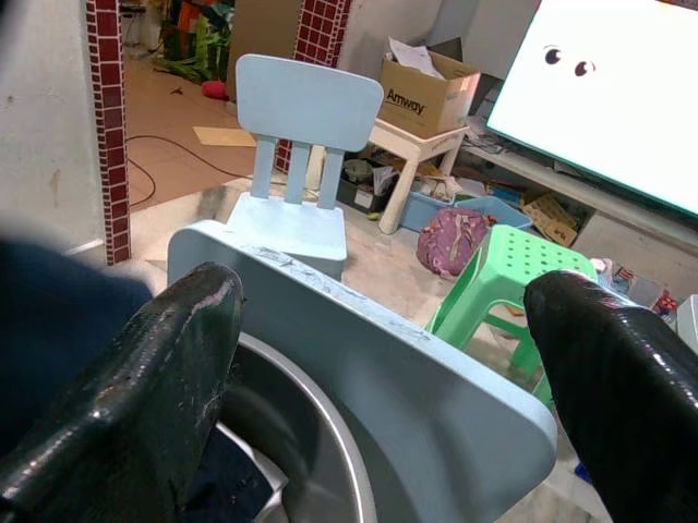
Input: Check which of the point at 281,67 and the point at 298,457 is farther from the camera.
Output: The point at 281,67.
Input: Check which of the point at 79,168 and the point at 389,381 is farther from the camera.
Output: The point at 79,168.
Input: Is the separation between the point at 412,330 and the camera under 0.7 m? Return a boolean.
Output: True
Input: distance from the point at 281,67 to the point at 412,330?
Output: 0.914 m.
